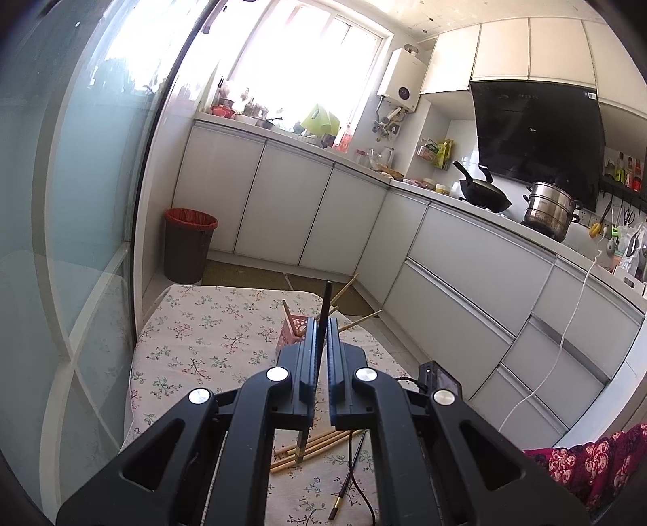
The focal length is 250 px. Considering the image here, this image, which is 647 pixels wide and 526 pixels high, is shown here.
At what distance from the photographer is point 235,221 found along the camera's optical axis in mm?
1265

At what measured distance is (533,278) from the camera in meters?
0.655

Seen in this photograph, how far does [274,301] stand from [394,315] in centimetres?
81.4

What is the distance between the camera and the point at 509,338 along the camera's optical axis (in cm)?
70.0

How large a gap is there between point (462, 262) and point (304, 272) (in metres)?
0.943

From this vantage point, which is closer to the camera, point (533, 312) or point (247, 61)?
point (533, 312)

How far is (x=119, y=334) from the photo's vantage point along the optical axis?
306mm

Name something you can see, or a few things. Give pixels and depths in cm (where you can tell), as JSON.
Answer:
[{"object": "upright black chopstick", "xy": [325, 301]}, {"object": "table", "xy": [210, 323], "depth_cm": 50.9}]

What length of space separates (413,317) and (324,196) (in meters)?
0.813

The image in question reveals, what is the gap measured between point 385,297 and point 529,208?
3.050 ft

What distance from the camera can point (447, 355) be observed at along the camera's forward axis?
3.091 feet

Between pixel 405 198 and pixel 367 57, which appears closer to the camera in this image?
pixel 405 198

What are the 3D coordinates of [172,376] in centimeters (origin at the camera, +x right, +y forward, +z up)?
(-25.8, 33.9, -19.1)

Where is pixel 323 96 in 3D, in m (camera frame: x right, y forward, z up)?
(-0.001, 1.677, 1.353)

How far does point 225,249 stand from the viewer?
1315 millimetres

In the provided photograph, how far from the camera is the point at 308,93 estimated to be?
1.630 m

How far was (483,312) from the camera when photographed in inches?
32.60

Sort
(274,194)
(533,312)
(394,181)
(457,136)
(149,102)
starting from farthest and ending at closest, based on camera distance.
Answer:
(457,136), (394,181), (274,194), (533,312), (149,102)
